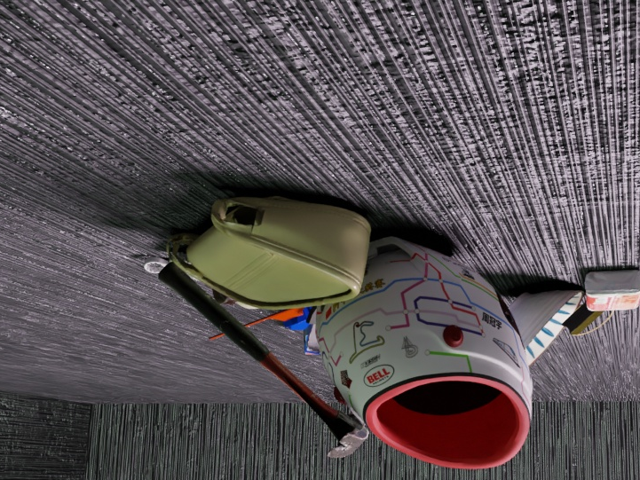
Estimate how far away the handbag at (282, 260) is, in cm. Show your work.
Opposite edges: (177, 243), (364, 272)
Real span across the view ≈ 21.7 cm
Span in pixels = √((364 - 177)² + (272 - 243)²) = 189 px
Focal length ≈ 810 px
Distance from the camera = focal length × real span / span in pixels = 810 × 21.7 / 189 = 93.0 cm
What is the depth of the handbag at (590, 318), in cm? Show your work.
Opposite edges: (563, 325), (612, 313)
Real span across the view ≈ 8.3 cm
Span in pixels = √((612 - 563)² + (325 - 313)²) = 50 px
Distance from the camera = focal length × real span / span in pixels = 810 × 8.3 / 50 = 134.5 cm
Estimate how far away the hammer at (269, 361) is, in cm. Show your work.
Opposite edges: (158, 276), (357, 449)
Real span across the view ≈ 32.3 cm
Span in pixels = √((357 - 158)² + (449 - 276)²) = 264 px
Distance from the camera = focal length × real span / span in pixels = 810 × 32.3 / 264 = 99.1 cm
